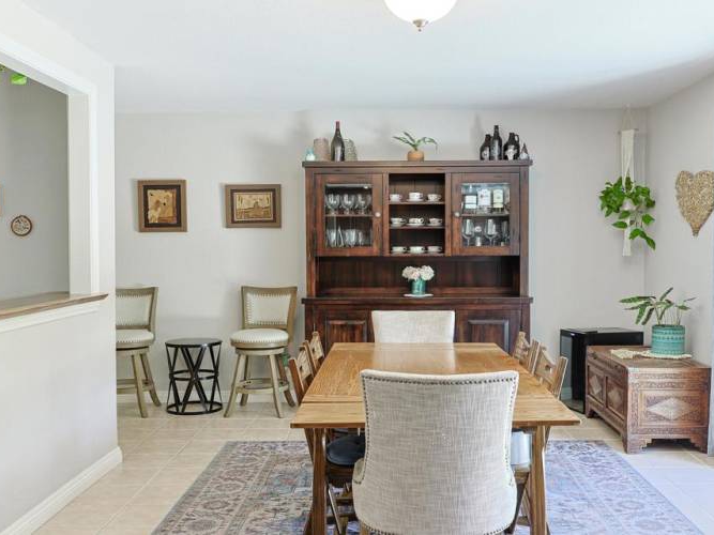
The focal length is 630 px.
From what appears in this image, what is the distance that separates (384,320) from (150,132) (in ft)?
9.38

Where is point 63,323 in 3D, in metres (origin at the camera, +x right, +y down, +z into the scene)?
(-1.48, 0.28, 3.26)

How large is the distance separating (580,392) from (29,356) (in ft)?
12.8

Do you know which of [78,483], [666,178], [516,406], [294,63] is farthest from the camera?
[666,178]

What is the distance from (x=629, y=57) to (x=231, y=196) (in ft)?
10.5

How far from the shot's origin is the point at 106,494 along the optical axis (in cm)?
336

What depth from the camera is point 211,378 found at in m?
5.17

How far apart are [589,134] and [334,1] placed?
121 inches

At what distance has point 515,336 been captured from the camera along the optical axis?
15.9ft

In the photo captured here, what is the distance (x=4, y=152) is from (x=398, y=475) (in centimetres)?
406

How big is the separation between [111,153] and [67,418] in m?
1.56

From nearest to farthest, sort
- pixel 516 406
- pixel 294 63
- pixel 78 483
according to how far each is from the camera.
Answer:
pixel 516 406 < pixel 78 483 < pixel 294 63

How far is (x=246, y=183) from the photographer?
5.37 metres

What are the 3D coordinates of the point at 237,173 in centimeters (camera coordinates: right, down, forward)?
(-101, -79, 538)

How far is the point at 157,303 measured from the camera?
5.43 m

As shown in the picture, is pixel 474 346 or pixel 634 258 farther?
pixel 634 258

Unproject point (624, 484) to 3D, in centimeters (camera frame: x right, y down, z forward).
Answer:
(143, 116, 334)

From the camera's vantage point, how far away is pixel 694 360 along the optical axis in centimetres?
412

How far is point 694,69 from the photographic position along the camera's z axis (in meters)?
3.98

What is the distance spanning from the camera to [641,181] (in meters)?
5.19

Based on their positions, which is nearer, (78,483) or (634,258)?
(78,483)

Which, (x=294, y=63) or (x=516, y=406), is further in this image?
(x=294, y=63)

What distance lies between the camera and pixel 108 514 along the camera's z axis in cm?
311
